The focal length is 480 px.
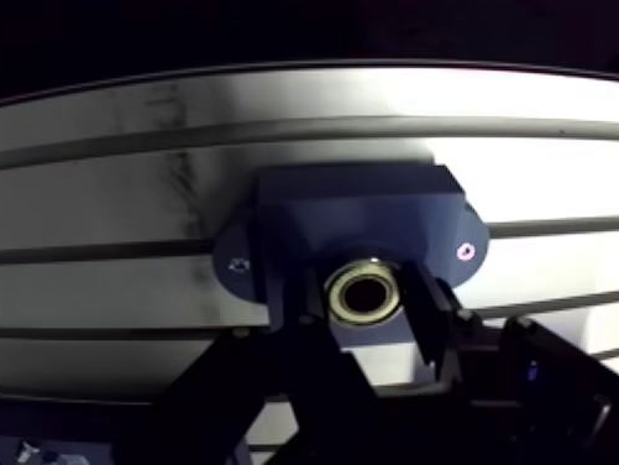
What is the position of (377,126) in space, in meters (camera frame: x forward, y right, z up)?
(0.187, 0.028, 0.043)

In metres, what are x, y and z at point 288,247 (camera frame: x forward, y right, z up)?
(0.174, -0.008, -0.006)

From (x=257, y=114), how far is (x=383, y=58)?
0.053m

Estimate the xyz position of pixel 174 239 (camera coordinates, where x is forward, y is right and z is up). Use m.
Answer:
(0.201, -0.058, -0.003)

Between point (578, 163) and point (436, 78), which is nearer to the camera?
point (436, 78)

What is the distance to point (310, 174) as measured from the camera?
178 mm

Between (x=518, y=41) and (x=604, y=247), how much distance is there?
0.404ft

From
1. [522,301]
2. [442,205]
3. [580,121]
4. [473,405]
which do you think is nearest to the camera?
[473,405]

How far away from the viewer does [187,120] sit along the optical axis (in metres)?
0.176

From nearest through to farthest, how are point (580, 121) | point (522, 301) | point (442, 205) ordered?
1. point (442, 205)
2. point (580, 121)
3. point (522, 301)

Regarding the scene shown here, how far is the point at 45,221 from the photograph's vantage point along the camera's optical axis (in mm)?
192

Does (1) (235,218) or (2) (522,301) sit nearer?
(1) (235,218)

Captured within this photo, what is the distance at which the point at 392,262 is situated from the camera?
6.89 inches

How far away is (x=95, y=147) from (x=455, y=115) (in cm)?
15.0

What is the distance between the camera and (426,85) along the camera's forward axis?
175 mm

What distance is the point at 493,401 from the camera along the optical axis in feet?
0.302

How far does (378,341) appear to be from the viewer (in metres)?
0.202

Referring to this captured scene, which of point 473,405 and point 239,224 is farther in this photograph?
point 239,224

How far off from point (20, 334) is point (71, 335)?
0.034m

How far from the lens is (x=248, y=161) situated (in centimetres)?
18.7

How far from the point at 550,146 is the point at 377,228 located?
0.305 feet

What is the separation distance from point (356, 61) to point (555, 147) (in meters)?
0.098

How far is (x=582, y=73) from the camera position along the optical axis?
0.177m
